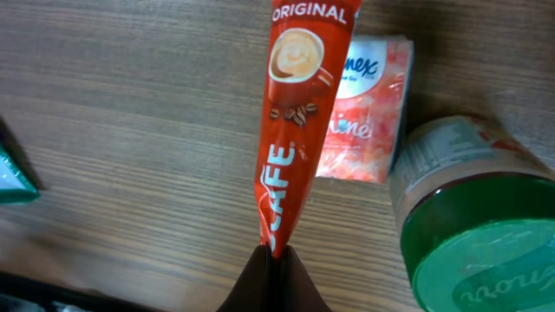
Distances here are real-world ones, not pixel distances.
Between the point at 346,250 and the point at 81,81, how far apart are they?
0.757 ft

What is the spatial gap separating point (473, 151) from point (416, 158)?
0.075 feet

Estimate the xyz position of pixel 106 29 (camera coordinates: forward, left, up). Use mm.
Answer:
(171, 103, 77)

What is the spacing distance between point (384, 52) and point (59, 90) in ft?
0.722

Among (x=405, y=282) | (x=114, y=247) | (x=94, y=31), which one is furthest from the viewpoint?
(x=114, y=247)

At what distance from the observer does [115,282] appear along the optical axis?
0.328m

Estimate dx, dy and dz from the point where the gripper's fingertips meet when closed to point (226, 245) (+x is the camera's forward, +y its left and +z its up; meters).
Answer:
(0.154, 0.042, -0.045)

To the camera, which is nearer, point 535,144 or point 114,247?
point 535,144

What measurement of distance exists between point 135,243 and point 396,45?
0.282 meters

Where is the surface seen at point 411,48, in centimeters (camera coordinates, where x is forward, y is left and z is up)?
(11.5, -5.6, 4.4)

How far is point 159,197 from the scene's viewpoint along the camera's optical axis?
0.776ft

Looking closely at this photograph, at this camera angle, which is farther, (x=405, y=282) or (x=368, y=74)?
(x=405, y=282)

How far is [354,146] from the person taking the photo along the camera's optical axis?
135 millimetres

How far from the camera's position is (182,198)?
23.1 centimetres

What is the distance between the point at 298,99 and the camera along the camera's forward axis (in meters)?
0.073

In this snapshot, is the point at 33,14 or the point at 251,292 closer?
the point at 251,292

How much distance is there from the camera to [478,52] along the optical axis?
13.5 centimetres

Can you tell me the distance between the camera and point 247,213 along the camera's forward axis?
223mm

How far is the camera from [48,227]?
30.0cm

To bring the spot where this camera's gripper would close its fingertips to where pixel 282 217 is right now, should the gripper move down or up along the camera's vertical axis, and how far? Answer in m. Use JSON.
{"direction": "up", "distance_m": 0.018}

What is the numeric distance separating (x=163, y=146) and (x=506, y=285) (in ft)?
0.671

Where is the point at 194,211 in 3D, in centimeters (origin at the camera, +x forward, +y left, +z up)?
(23.6, 6.7, -4.7)

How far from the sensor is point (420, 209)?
11.2 centimetres

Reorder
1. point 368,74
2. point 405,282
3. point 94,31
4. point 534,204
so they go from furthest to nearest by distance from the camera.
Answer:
point 405,282, point 94,31, point 368,74, point 534,204

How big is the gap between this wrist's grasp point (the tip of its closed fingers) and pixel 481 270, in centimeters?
7.4

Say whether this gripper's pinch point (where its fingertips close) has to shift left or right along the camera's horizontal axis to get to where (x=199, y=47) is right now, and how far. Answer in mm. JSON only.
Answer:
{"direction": "left", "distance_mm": 44}
